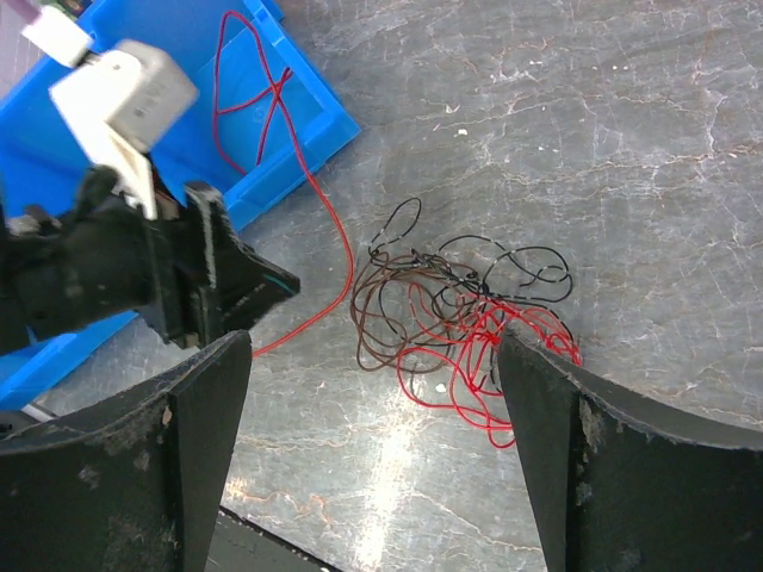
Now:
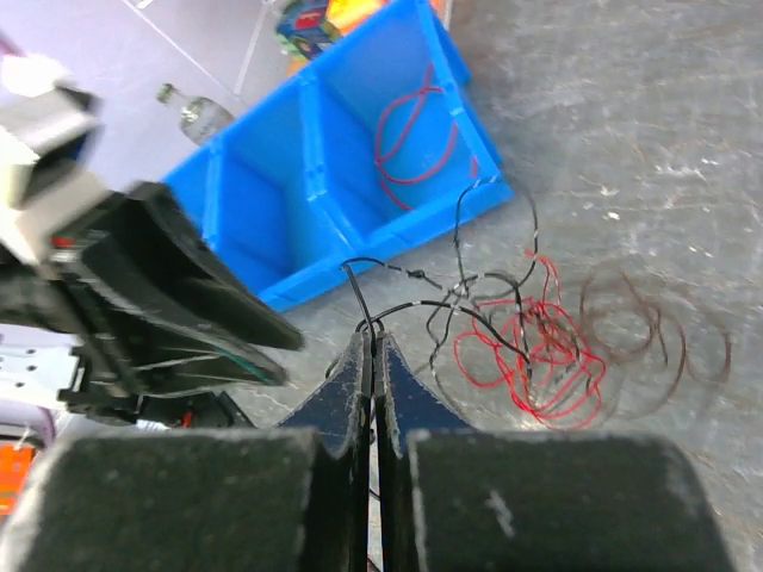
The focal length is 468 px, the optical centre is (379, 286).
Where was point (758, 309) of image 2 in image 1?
[607, 190]
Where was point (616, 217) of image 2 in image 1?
[465, 132]
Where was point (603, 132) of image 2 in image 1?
[433, 51]
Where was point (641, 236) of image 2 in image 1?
[493, 146]
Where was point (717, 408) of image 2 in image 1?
[595, 290]
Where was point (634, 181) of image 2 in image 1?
[473, 94]
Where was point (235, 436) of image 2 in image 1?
on the gripper
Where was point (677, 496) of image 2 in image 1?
on the gripper
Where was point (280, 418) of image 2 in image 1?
moved
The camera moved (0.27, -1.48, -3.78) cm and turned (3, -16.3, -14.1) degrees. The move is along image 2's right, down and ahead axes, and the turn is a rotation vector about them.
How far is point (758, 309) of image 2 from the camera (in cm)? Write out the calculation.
Match in image 1: (607, 190)
Lens distortion: small
With the camera's turn undone = (607, 190) rotated by (-3, 16.3, 14.1) degrees = (819, 286)
Shift in x = 819 - 758 = 61 px
Pixels from centre = 819 - 379 = 440 px
Depth = (focal length * move right - pixels from centre * move ahead) / shift = (468 * 0.27 - 440 * (-3.78)) / 61 = (126.36 - (-1663.2)) / 61 = 1789.56 / 61 = 29.3 cm
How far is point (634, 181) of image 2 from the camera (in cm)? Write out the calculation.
Match in image 1: (473, 94)
Lens distortion: small
With the camera's turn undone = (473, 94) rotated by (-3, 16.3, 14.1) degrees = (667, 149)
Shift in x = 667 - 634 = 33 px
Pixels from centre = 667 - 379 = 288 px
Depth = (focal length * move right - pixels from centre * move ahead) / shift = (468 * 0.27 - 288 * (-3.78)) / 33 = (126.36 - (-1088.64)) / 33 = 1215 / 33 = 36.8 cm
